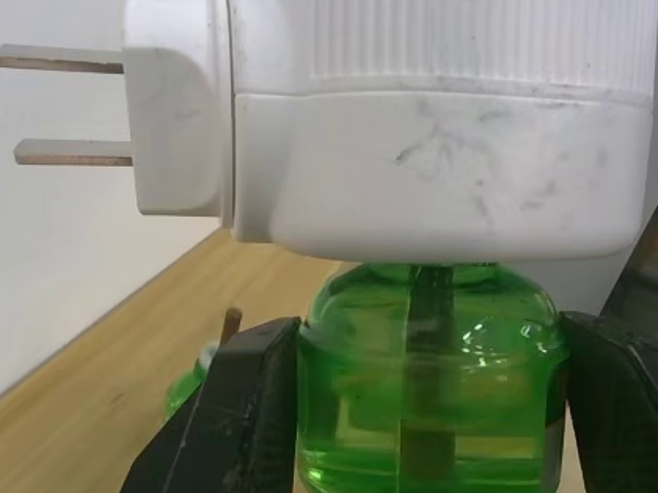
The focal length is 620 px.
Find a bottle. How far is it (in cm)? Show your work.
Pixel: (432, 365)
Edge pixels: (299, 396), (565, 400)
Size in the image = sqrt((565 - 299)^2 + (400 - 396)^2) = 266 px
True size ≈ 3.8 cm
Distance = focal length * true size / size in the image = 620 * 3.8 / 266 = 8.9 cm
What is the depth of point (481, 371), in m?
0.083
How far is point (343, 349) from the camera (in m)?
0.087
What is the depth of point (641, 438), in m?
0.070
